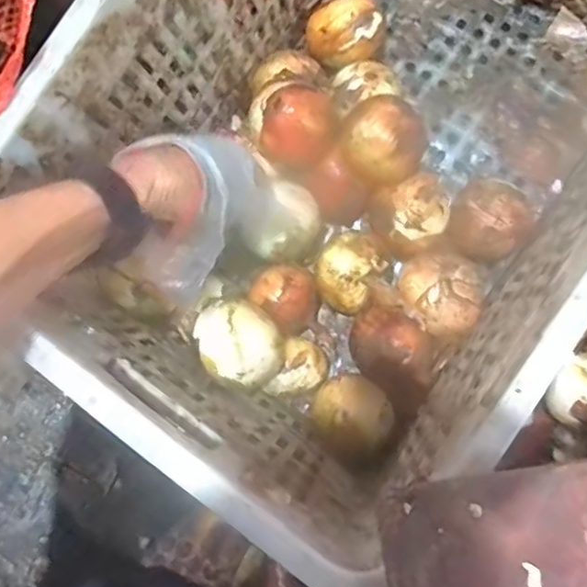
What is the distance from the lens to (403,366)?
51.1cm

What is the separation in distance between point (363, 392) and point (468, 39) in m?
0.379

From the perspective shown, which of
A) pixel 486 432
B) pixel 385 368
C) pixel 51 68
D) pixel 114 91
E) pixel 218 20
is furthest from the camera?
pixel 385 368

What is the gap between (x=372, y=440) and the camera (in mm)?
507

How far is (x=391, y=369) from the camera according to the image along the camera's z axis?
513 millimetres

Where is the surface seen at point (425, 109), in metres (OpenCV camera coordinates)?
(0.137, -0.190, 0.582)

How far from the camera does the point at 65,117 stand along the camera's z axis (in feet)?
1.277

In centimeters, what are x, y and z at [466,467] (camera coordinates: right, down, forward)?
(9.0, 9.1, 29.8)

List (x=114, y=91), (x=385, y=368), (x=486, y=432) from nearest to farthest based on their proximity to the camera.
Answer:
(x=486, y=432) < (x=114, y=91) < (x=385, y=368)

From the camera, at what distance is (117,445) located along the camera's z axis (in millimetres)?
588

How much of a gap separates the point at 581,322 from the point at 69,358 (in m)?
0.293

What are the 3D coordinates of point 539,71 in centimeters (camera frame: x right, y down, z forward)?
(25.3, -22.9, 57.6)

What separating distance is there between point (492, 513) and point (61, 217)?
0.274 meters

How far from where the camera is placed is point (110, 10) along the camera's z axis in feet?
1.210

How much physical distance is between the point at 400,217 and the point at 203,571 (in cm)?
36.7

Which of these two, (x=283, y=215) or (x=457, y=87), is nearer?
(x=283, y=215)

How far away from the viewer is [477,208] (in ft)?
1.661

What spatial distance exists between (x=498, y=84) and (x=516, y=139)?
63 millimetres

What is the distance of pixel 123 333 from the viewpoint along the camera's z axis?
0.462 metres

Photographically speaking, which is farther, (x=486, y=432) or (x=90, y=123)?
(x=90, y=123)

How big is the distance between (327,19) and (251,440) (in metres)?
0.393

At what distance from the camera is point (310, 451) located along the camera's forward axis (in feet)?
1.593

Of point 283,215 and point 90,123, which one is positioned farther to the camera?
point 283,215
